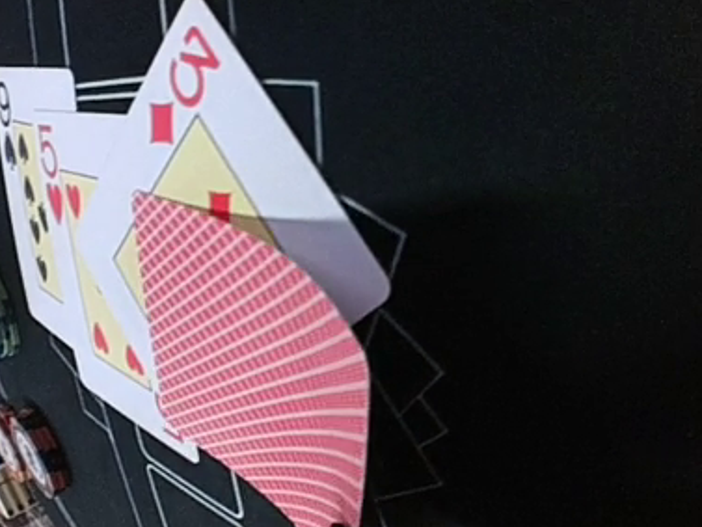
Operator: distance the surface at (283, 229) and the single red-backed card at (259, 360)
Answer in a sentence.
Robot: It's about 25 mm.
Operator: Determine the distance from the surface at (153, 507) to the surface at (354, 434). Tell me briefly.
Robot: Around 125 mm, point to point.
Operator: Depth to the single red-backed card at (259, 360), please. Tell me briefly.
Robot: Around 114 mm.
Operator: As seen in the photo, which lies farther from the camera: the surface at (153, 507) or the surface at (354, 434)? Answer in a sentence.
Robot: The surface at (153, 507) is more distant.
